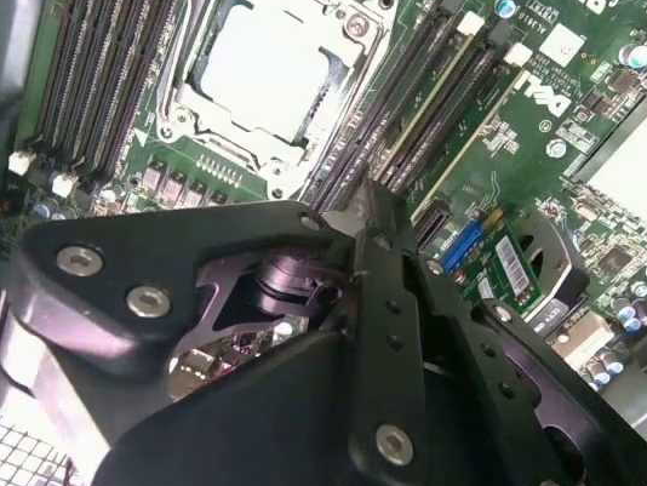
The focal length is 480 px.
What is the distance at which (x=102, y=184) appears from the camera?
0.23 meters

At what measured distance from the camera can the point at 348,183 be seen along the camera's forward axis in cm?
21.7

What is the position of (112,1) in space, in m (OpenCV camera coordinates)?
(-0.083, -0.095, 0.190)

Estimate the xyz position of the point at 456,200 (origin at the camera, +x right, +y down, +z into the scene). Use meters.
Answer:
(0.061, -0.019, 0.217)

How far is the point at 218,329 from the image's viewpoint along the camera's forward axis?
10.3 cm

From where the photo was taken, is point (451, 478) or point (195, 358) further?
point (195, 358)

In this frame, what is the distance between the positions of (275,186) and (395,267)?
0.366 ft

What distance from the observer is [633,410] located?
239mm

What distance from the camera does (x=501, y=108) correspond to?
7.64 inches

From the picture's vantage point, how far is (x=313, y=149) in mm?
210

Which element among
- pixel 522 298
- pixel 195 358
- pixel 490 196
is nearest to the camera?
pixel 522 298

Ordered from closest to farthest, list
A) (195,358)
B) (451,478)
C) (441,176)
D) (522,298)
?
1. (451,478)
2. (522,298)
3. (441,176)
4. (195,358)

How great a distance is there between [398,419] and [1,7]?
0.21m

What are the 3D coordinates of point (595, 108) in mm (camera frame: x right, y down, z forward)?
(110, -55, 188)

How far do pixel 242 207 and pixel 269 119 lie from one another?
101 mm

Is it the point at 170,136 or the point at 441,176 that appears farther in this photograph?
the point at 170,136

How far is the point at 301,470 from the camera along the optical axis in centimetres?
6.3

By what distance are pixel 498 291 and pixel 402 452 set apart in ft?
0.41

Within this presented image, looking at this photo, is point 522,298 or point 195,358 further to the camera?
point 195,358

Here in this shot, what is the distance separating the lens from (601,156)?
0.629 ft

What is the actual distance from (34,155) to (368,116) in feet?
0.49

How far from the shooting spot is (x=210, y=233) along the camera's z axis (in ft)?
0.32

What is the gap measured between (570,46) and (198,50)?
5.75 inches
